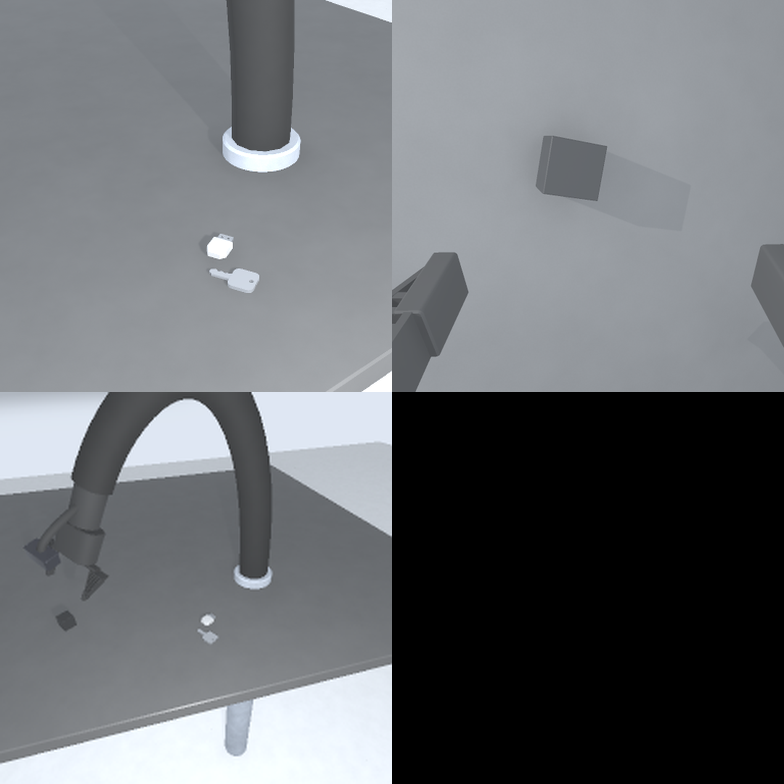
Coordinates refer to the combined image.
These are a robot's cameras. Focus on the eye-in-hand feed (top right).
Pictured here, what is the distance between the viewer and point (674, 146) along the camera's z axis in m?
0.20

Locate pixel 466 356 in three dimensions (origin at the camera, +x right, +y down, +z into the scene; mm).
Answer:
(-64, 84, 182)

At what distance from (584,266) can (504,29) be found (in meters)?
0.13

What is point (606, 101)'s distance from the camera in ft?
0.59

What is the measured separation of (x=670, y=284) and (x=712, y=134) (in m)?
0.10

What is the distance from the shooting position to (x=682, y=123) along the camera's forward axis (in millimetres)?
194

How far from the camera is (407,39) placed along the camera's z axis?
0.498ft

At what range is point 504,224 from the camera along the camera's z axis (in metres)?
0.18

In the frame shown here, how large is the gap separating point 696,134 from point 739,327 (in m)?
0.14

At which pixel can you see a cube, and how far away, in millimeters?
[570,167], 154 millimeters

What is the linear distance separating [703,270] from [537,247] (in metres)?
0.11

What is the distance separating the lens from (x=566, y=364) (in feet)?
0.65

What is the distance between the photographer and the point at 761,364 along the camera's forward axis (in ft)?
0.79

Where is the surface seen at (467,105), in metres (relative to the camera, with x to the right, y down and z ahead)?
(-0.056, -0.042, 0.163)

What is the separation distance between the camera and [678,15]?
183 millimetres
